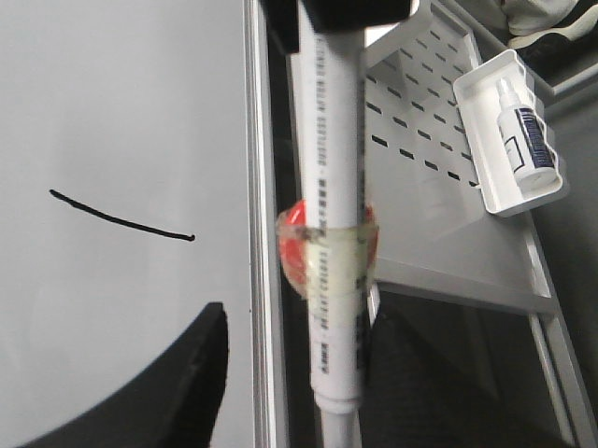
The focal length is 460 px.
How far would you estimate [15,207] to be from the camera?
7.86 inches

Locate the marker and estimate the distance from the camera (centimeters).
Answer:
[332,233], 9.7 centimeters

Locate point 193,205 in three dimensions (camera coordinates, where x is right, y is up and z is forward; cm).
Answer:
(-6.0, 0.0, 26.0)

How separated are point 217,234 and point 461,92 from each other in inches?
17.97

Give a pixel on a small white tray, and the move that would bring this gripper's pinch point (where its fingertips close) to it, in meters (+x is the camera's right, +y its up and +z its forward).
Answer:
(529, 198), offset (0.253, 0.041, 0.394)

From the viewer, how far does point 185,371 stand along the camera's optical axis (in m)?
0.080

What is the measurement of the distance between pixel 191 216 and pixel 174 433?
0.653ft

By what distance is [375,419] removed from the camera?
0.101 meters

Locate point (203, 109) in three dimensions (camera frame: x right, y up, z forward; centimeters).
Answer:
(-6.1, 6.1, 29.4)

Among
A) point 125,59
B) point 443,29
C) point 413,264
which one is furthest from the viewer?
point 443,29

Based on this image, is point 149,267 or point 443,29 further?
point 443,29

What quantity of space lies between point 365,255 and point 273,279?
17.5cm

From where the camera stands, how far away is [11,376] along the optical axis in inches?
6.98

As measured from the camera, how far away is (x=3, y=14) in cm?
22.9

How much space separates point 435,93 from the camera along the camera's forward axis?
0.569 meters

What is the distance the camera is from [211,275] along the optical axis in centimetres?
24.9

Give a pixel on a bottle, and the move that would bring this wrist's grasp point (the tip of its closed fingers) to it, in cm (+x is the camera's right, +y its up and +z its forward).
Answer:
(520, 136), offset (24.2, 10.8, 39.0)

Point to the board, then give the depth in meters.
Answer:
[122, 112], 0.252 meters

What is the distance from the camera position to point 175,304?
23.0cm

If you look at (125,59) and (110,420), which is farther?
(125,59)

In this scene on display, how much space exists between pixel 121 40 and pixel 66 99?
0.059 meters
